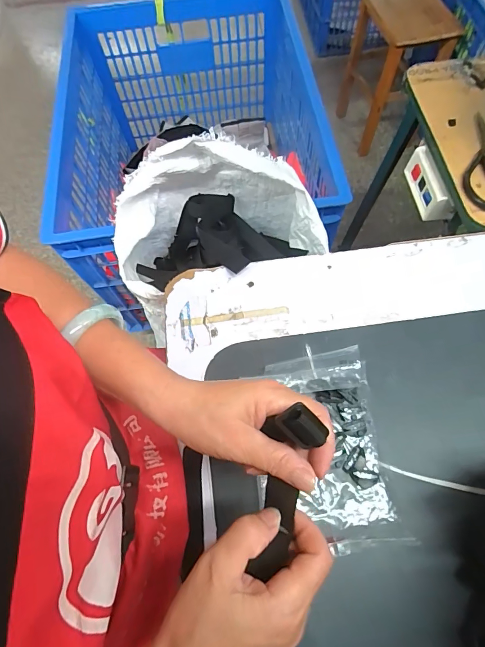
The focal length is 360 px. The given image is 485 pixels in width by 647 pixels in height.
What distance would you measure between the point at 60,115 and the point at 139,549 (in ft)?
2.98

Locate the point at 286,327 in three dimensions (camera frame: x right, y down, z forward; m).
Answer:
(0.054, 0.005, 0.442)

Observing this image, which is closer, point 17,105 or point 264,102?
point 264,102

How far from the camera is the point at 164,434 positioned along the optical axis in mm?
341

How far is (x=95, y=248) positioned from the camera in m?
0.75

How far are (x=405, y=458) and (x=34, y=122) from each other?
1.91 m

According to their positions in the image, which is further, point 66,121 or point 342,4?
point 342,4

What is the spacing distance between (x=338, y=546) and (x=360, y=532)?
24 mm

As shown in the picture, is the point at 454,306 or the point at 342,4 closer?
the point at 454,306

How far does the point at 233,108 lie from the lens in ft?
4.31

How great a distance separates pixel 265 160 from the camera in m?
0.57

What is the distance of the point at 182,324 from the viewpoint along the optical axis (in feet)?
1.47

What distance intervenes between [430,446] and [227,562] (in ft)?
0.87

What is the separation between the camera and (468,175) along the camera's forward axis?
0.51 meters

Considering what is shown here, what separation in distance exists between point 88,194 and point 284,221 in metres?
0.54

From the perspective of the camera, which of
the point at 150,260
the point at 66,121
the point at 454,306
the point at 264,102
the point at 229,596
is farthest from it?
the point at 264,102

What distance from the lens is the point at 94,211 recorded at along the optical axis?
952 mm

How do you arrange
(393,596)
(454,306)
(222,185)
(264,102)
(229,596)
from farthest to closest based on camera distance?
(264,102), (222,185), (454,306), (393,596), (229,596)

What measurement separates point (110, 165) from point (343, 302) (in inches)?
38.68

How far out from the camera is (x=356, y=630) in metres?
0.32

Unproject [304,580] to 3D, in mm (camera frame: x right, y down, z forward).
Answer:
(38, 156, 221)

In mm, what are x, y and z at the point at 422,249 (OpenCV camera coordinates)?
(236, -97, 477)

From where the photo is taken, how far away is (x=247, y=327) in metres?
0.44
